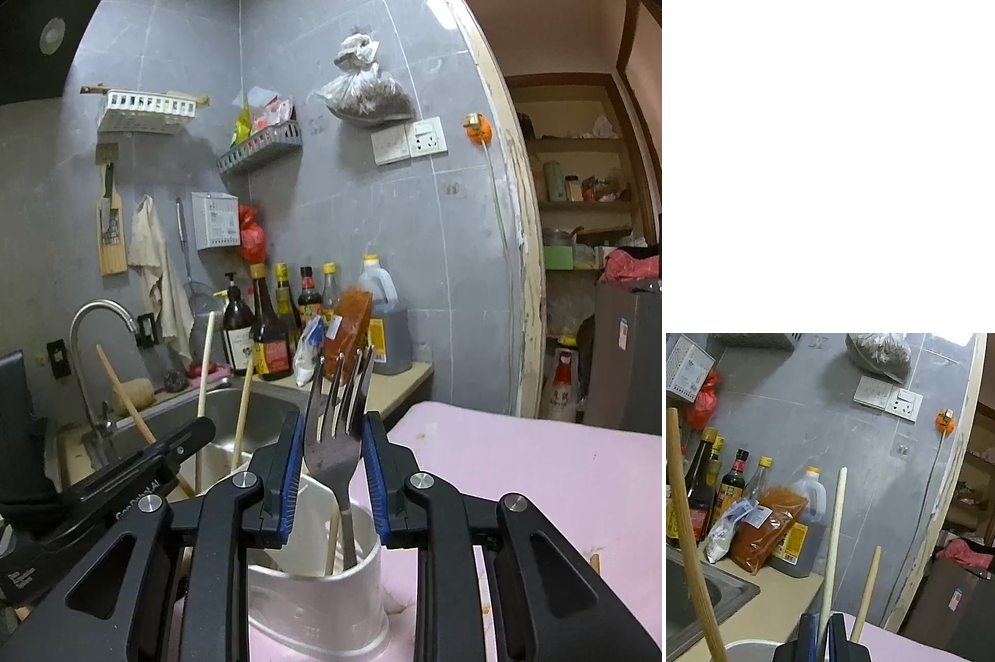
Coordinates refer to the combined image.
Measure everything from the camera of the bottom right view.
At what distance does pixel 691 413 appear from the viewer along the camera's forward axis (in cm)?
65.5

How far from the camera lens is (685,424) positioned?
0.673m

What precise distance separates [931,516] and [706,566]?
0.547 metres

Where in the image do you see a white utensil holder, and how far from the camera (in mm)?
(748, 656), 113 mm

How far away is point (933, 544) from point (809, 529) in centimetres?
33.3

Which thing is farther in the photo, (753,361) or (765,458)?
(753,361)

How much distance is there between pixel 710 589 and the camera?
407 millimetres

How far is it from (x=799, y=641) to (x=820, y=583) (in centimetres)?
54.4

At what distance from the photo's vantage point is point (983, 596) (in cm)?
95.5

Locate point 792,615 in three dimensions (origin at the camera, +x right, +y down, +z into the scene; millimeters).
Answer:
(-61, 191, 401)

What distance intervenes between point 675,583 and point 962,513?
1.961 m

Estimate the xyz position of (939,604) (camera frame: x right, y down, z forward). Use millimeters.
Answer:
(557, 513, 1189)

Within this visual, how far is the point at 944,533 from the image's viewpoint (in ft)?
5.929

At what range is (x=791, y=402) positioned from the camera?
71.4 cm

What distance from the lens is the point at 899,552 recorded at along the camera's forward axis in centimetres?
66.7

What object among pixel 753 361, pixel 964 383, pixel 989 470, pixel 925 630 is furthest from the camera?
pixel 989 470

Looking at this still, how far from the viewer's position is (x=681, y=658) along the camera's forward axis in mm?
206

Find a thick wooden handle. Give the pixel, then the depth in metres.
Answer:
(686, 538), 0.079 metres

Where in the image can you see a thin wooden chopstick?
[834,538]

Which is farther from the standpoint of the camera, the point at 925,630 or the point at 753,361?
the point at 925,630
